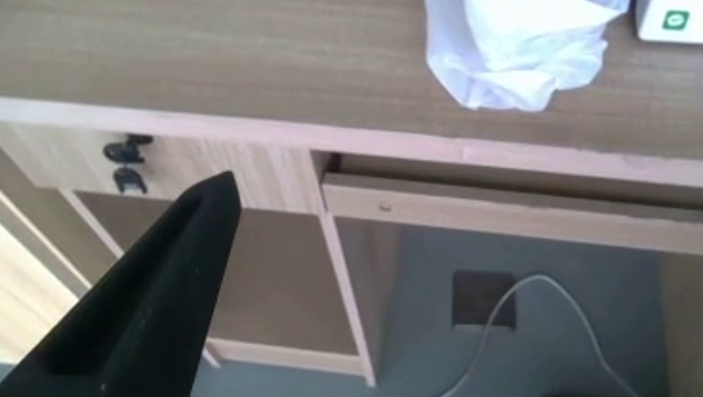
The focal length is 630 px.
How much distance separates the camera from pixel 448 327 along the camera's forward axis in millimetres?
1097

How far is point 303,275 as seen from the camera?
1052 mm

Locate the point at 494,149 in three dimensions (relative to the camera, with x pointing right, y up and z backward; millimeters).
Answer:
(102, 34, -447)

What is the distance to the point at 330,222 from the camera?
628 millimetres

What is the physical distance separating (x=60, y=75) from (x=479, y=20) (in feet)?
1.06

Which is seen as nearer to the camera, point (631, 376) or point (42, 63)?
point (42, 63)

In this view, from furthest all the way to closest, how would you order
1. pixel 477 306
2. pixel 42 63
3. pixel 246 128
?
pixel 477 306 > pixel 42 63 > pixel 246 128

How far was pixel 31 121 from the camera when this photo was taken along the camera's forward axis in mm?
517

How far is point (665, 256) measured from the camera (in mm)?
1090

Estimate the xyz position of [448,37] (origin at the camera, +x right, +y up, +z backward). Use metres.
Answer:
(0.067, 0.110, -0.436)

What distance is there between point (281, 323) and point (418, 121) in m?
0.63

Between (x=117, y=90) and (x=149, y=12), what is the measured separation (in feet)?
0.29

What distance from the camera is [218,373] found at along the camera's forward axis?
109.9cm

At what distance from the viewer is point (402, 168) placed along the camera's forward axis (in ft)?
1.80

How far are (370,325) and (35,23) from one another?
22.51 inches

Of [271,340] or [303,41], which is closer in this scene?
[303,41]

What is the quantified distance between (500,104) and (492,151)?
0.114 feet

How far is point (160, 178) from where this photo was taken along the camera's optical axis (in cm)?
57.1

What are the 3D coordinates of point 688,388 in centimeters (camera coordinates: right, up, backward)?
(51.6, -29.2, -91.7)

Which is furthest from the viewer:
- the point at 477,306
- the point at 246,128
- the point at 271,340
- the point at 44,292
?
the point at 477,306

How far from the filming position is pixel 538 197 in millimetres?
526

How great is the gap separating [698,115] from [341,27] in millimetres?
283

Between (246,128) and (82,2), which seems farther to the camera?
(82,2)
